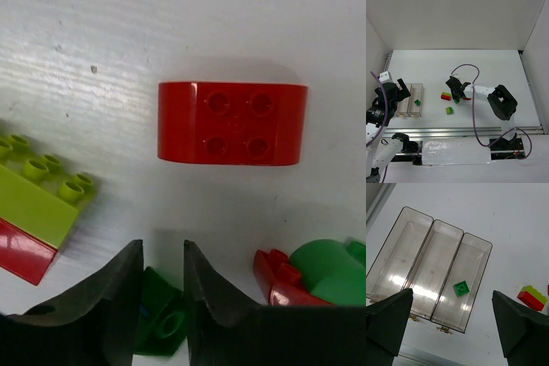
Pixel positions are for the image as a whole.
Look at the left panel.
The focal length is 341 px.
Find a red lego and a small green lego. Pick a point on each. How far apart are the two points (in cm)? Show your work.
Red lego: at (230, 123), depth: about 13.2 cm
Small green lego: at (166, 320), depth: about 15.2 cm
Gap in the image plane: about 8.7 cm
Depth gap = 15.2 - 13.2 = 2.0 cm
Straight-line distance = sqrt(gap in the image plane^2 + depth gap^2) = sqrt(8.7^2 + 2.0^2) = 8.9 cm
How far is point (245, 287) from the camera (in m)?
0.171
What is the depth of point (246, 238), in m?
0.164
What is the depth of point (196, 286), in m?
0.095
